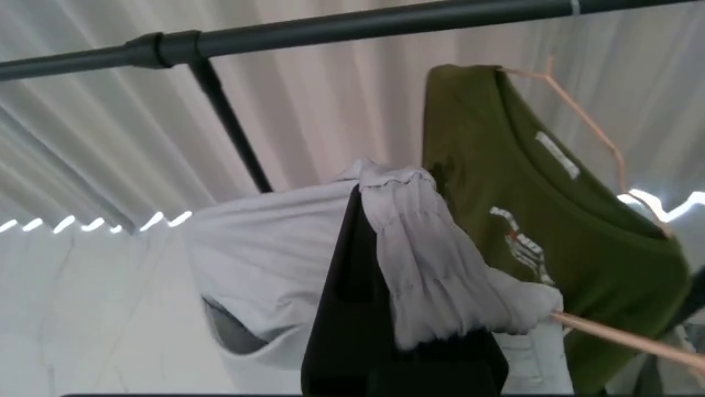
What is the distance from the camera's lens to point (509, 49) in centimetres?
101.1

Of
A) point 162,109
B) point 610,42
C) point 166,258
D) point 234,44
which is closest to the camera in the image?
point 234,44

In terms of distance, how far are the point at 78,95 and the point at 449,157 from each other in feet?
4.273

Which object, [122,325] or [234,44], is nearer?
[234,44]

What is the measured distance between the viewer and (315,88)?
117.5cm

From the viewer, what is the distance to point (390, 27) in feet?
1.101

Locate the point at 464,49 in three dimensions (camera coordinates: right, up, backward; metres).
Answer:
(0.329, 0.434, -1.013)

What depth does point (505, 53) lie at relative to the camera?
1021mm

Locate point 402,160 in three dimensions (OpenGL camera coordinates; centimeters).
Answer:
(20.4, 15.5, -136.2)

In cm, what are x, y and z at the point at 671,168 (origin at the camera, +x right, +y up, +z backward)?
(118.6, 12.3, -129.9)

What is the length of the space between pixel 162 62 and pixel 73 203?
1.796 metres

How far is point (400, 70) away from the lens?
1088mm

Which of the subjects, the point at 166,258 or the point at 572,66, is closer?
the point at 572,66

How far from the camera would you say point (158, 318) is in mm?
1461

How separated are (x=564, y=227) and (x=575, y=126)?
3.324ft

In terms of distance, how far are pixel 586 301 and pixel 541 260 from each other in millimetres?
66

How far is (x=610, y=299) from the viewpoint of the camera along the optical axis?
1.292 ft

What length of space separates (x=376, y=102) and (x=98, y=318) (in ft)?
4.779

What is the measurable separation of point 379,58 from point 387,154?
0.386 m

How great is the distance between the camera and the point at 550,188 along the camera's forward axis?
0.391 metres

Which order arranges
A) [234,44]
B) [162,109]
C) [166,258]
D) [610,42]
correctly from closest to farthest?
[234,44] → [610,42] → [162,109] → [166,258]

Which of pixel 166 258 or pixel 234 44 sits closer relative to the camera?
pixel 234 44

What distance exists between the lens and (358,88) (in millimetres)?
1158
